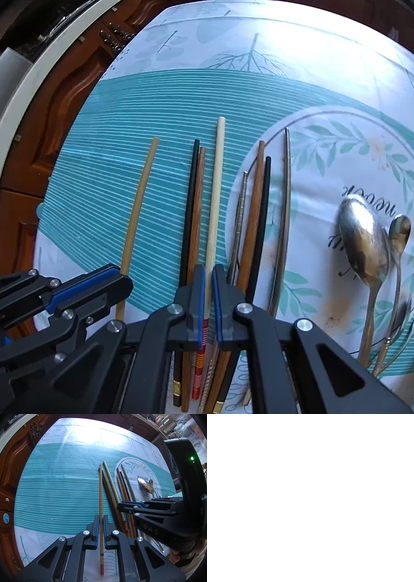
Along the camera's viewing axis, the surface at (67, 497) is 20.0 centimeters out.
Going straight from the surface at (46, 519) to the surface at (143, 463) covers 45.1 centimeters.
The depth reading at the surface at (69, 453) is 23.7 centimeters.
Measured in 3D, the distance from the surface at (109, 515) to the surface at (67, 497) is 12.5 centimeters.
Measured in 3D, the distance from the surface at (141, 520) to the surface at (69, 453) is 28.3 centimeters.
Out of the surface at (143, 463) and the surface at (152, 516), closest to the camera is the surface at (152, 516).
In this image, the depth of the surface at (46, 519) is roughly 16.1 centimeters.
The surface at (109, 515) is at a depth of 22.0 centimeters.
